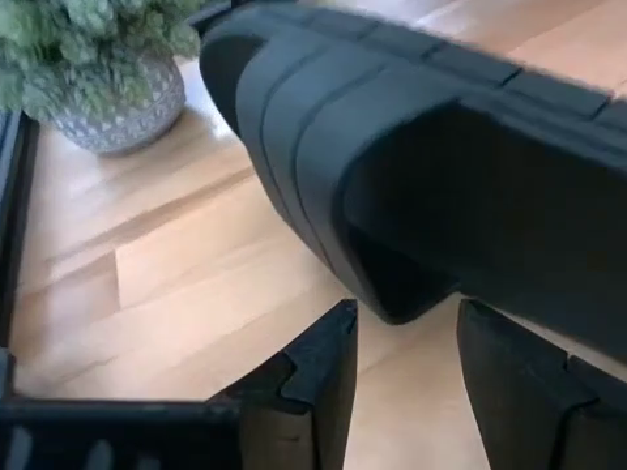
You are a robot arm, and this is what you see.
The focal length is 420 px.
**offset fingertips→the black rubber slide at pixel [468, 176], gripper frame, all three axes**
The move is 21 mm to the right, 30 mm up and 27 mm forward.

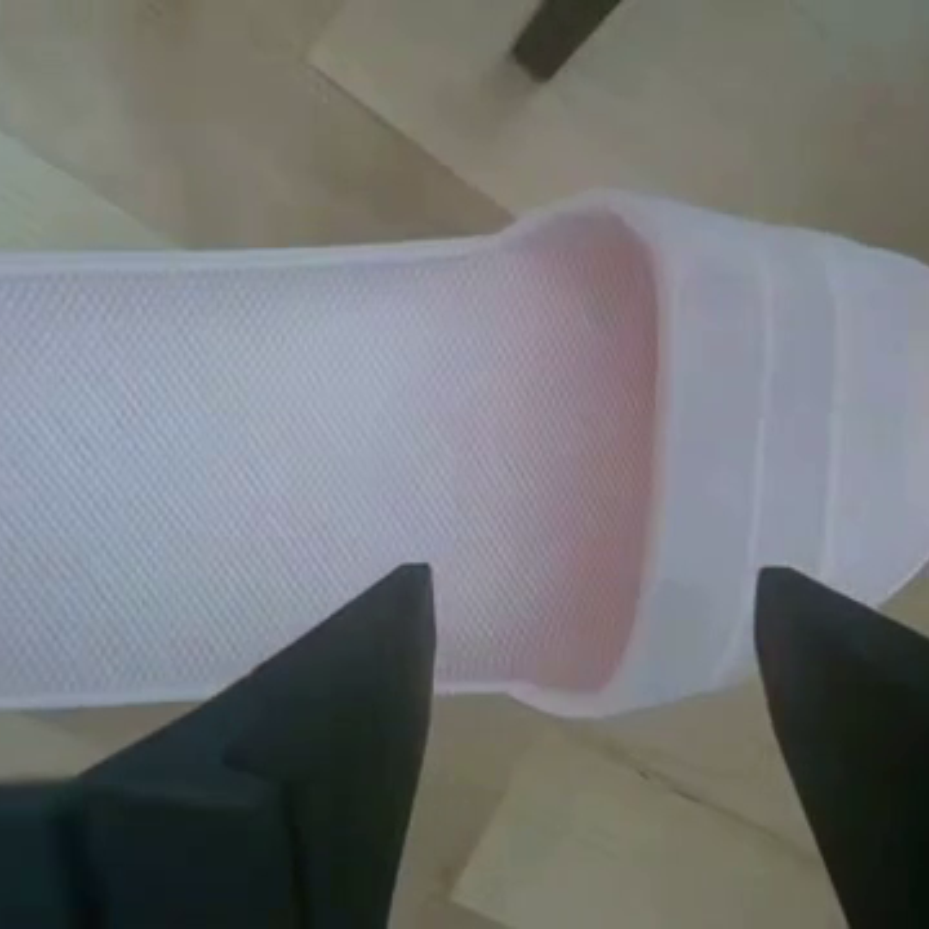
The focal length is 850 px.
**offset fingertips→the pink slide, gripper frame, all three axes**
The move is 85 mm to the left, 7 mm up and 35 mm forward.

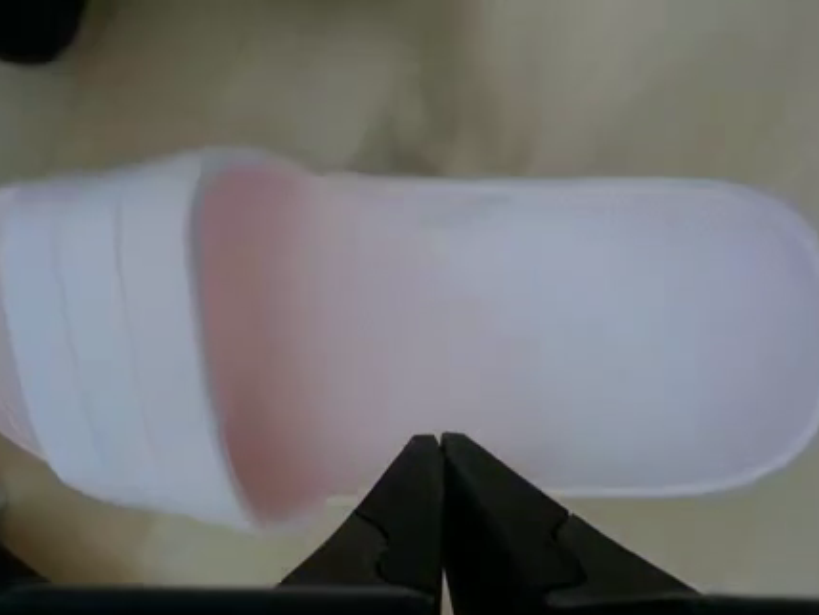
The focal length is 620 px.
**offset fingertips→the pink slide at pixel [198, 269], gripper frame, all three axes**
The move is 46 mm to the left, 26 mm up and 36 mm forward.

